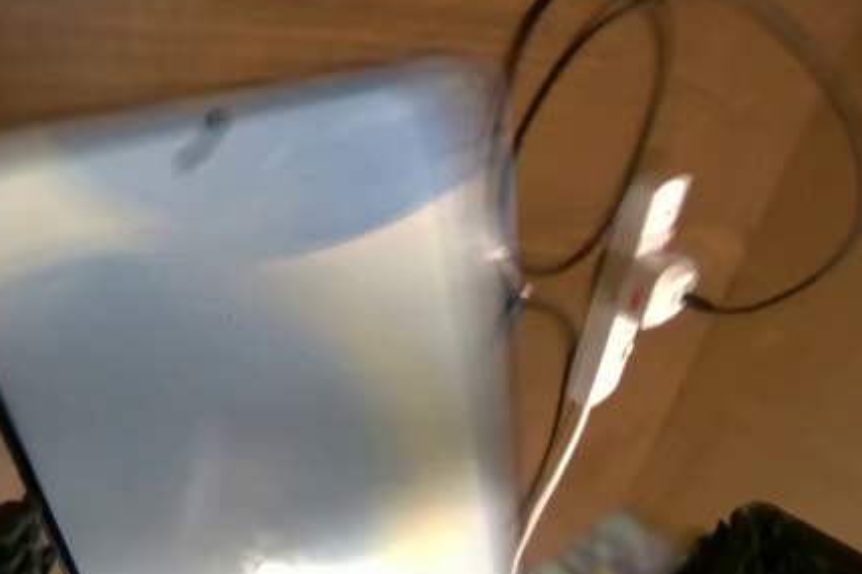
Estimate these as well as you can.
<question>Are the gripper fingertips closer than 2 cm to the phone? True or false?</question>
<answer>False</answer>
